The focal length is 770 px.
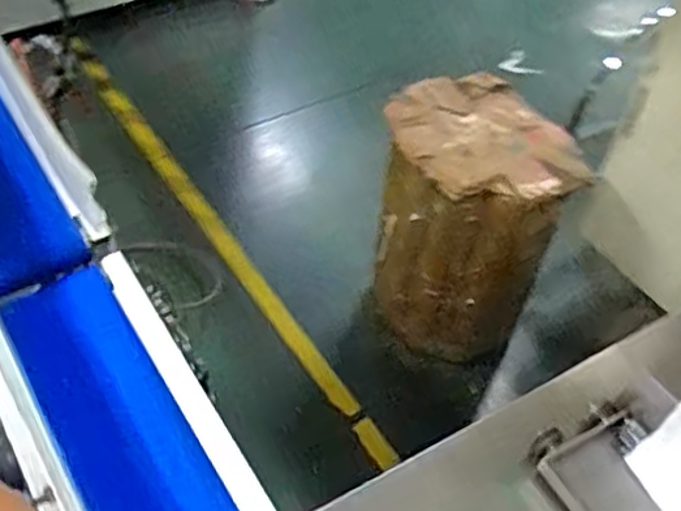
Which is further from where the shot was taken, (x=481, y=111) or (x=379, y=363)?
(x=379, y=363)

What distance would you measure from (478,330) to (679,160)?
531 mm

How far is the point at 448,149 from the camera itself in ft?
4.487

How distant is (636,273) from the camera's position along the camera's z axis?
1.718 meters

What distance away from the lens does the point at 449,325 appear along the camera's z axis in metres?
1.637

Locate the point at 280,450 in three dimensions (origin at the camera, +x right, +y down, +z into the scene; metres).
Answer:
(-0.128, 0.416, 1.635)

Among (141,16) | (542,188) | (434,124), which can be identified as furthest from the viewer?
(141,16)

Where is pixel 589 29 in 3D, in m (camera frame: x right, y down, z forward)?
(0.778, -0.706, 2.400)

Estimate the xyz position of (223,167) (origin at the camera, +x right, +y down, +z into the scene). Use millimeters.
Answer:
(-363, -272, 2363)

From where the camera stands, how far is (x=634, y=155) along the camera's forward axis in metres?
1.531

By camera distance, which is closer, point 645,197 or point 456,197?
point 456,197

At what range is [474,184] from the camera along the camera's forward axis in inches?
53.48

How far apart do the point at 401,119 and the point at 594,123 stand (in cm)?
43.5

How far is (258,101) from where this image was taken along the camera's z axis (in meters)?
2.904

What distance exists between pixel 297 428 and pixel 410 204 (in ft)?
1.810

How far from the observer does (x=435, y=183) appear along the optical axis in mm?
1370

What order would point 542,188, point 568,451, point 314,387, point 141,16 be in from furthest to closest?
point 141,16 > point 314,387 > point 542,188 > point 568,451

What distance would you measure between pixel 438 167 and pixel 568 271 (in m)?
0.571

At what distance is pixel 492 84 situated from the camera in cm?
149.3

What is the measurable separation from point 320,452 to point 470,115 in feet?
2.496

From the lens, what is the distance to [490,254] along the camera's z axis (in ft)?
4.792

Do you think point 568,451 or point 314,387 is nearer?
point 568,451

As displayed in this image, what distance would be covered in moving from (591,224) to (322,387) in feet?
2.266
